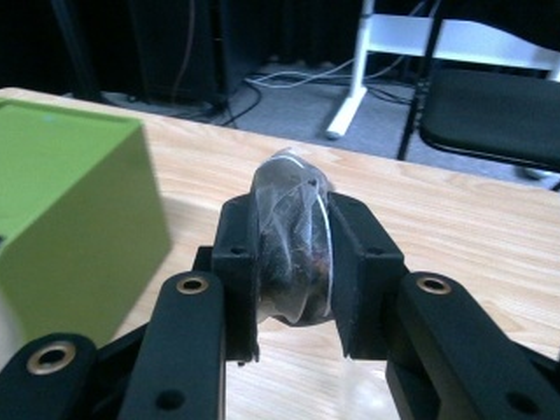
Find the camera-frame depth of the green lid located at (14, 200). around 19 cm
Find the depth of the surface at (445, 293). around 7 cm
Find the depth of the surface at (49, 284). around 20 cm
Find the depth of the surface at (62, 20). around 125 cm
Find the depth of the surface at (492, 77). around 102 cm
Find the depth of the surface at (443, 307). around 7 cm
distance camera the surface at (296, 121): around 171 cm
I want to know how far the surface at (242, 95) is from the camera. around 190 cm
